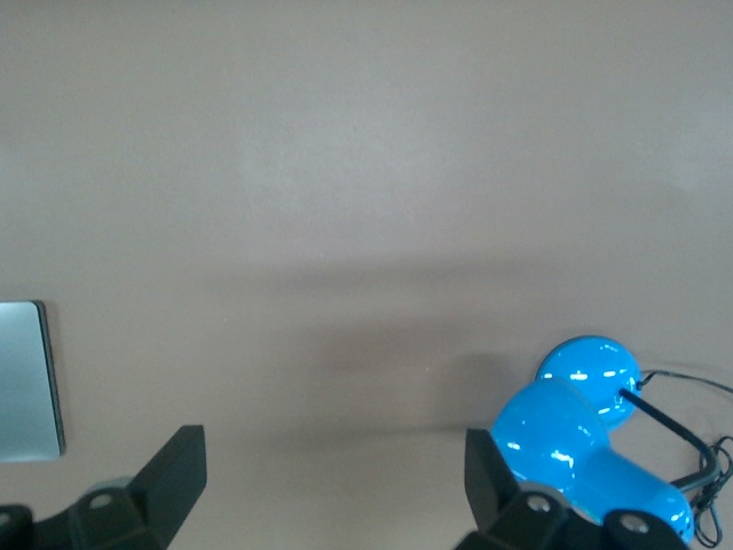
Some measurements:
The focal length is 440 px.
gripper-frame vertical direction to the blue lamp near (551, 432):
down
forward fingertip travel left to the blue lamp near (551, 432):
17.6 cm
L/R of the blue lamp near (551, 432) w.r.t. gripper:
right
